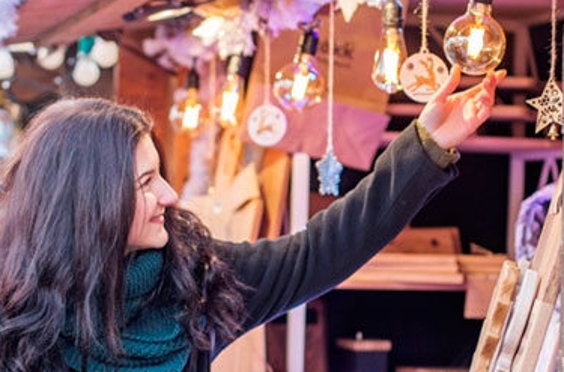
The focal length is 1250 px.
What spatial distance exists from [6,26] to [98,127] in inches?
106

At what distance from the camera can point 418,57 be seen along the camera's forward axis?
10.8ft

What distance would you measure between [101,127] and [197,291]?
15.3 inches

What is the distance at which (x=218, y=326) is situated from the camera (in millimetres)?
2594

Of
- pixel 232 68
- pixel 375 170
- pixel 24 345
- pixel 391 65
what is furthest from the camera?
pixel 232 68

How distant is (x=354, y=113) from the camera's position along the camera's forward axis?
4.58m

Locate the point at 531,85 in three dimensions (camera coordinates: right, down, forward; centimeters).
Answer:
(103, -41, 515)

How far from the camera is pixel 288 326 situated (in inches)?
190

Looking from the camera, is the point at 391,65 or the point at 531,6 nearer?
the point at 391,65

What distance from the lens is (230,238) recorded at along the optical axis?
4.68 m

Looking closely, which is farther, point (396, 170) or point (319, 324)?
point (319, 324)

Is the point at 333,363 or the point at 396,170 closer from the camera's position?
the point at 396,170

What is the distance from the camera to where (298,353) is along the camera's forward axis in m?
4.83

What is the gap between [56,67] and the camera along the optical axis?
6134 millimetres

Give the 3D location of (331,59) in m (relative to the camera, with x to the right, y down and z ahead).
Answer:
(0.16, -0.42, 4.17)

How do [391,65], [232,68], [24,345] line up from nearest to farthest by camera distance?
[24,345] → [391,65] → [232,68]

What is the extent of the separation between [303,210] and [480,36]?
2.02 m

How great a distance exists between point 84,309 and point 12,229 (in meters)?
0.24

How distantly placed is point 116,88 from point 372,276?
1.48 metres

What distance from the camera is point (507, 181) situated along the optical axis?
548 cm

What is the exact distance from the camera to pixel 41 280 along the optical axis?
92.5 inches

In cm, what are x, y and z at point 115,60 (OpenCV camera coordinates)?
(-71, -53, 543)

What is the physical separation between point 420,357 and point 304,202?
116 cm
